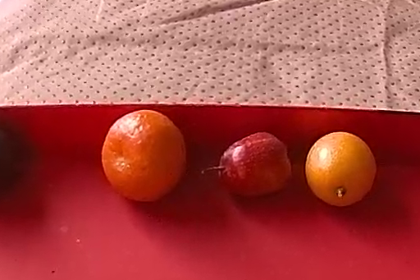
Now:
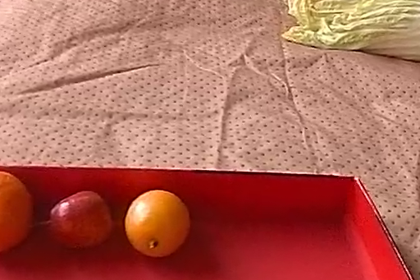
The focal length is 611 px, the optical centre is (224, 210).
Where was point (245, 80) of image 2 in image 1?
[401, 11]
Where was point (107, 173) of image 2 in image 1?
[275, 112]
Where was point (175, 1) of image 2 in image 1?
out of view
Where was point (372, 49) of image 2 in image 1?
out of view
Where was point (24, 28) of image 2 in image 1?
out of view
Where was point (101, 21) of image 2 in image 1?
out of view
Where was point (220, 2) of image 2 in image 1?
out of view
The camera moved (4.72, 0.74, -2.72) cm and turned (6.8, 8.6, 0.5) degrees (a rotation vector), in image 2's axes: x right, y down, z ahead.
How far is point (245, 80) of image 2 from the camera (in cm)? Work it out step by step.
Match in image 1: (401, 11)
Lens distortion: too large to triangulate
Estimated depth ≈ 47.5 cm
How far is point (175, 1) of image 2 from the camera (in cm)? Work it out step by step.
Match in image 1: out of view, so can't triangulate
Estimated depth ≈ 57.2 cm
